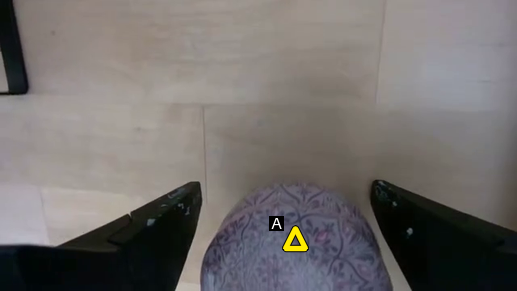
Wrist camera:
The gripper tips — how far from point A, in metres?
Approx. 0.037 m
